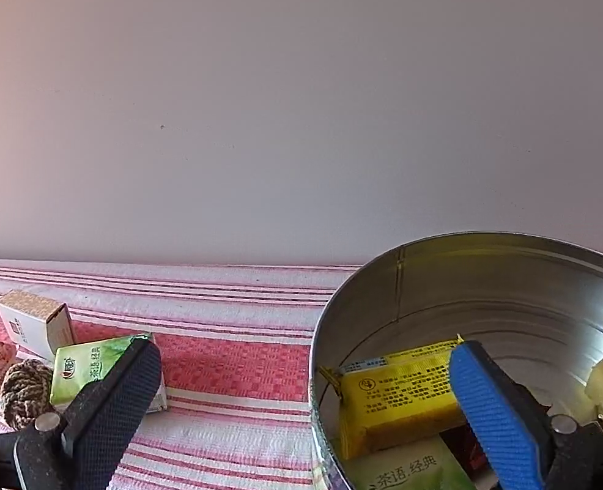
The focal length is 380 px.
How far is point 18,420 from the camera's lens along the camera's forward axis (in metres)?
0.153

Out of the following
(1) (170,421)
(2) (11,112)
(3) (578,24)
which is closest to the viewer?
(1) (170,421)

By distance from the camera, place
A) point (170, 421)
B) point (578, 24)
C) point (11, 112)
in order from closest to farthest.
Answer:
1. point (170, 421)
2. point (578, 24)
3. point (11, 112)

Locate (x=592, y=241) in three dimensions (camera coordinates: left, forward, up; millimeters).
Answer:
(-337, 339, 1)

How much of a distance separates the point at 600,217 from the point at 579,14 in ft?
0.729

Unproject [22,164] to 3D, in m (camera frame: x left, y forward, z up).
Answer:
(0.322, 0.338, 0.091)

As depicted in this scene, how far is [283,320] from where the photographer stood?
0.289 metres

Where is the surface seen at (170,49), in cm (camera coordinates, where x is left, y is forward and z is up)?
(11.5, 28.3, 17.0)

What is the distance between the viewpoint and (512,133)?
0.973 feet

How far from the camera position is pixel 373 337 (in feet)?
0.819

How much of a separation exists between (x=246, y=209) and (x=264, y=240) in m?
0.035

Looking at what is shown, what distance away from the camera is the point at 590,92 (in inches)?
10.49

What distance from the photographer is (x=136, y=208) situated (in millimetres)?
354

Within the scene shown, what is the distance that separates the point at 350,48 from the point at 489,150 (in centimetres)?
15.5

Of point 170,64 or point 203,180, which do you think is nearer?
point 170,64

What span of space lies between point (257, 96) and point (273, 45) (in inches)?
1.82

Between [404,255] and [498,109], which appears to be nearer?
[404,255]

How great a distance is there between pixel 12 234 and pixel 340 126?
1.386ft

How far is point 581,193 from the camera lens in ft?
1.034

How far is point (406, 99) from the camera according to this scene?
29.3 centimetres

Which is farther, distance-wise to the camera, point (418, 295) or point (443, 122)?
point (443, 122)

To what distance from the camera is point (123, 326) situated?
0.916 feet

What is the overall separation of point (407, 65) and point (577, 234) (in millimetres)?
264
